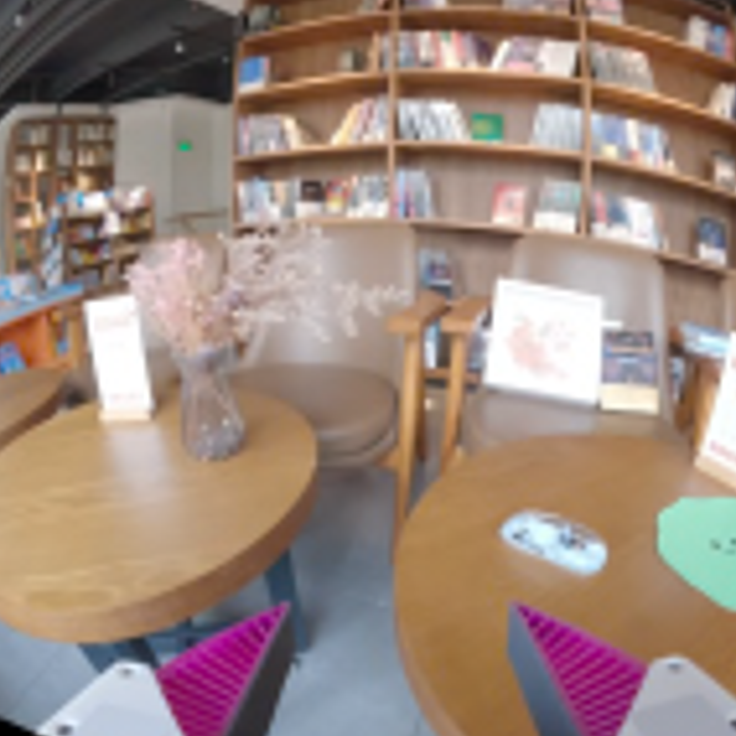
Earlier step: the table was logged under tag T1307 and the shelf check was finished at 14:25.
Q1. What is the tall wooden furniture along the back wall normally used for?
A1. Storing and displaying books

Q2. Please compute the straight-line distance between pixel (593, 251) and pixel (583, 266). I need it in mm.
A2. 61

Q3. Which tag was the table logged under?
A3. T1307

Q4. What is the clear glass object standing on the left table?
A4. It is a vase holding dried flowers.

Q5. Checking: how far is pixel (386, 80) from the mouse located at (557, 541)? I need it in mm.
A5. 2170

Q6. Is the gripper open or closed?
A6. The gripper is open.

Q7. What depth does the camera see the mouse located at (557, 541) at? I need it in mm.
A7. 403

